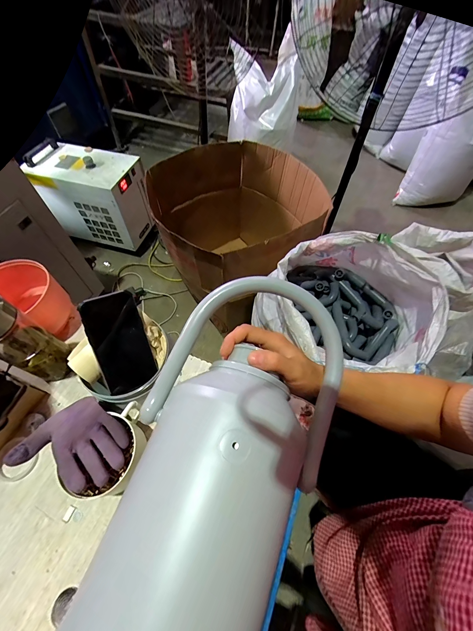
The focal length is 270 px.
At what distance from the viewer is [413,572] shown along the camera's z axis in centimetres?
36.9

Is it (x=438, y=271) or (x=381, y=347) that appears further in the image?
(x=381, y=347)

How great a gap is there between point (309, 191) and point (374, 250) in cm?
51.5

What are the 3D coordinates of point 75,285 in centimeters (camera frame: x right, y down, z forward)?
(-70.3, -12.9, 116.5)

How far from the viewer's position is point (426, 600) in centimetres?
34.1

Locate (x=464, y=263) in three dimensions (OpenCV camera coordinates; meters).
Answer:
(0.663, -0.150, 0.774)

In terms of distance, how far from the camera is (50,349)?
459 millimetres

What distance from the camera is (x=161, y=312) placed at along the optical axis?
1.377m

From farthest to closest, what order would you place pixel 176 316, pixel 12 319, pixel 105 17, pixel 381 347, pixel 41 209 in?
pixel 105 17 > pixel 176 316 > pixel 41 209 > pixel 381 347 > pixel 12 319

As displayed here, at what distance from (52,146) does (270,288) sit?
1647 mm

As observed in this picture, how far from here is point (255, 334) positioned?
32.8 centimetres

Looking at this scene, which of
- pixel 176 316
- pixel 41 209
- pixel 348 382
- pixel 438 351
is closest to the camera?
pixel 348 382

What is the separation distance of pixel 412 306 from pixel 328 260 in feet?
0.891

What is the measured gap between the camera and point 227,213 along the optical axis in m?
1.528

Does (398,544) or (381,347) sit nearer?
(398,544)

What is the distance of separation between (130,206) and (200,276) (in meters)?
0.764

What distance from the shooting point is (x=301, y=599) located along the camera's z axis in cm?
80.9

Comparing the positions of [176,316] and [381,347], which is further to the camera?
[176,316]

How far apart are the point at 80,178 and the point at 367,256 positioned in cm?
130.8

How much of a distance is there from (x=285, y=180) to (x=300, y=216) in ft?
0.559

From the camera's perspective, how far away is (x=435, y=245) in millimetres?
810

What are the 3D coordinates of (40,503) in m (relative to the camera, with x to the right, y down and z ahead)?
(-0.300, 0.287, 0.407)

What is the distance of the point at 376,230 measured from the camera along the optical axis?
187.6 cm
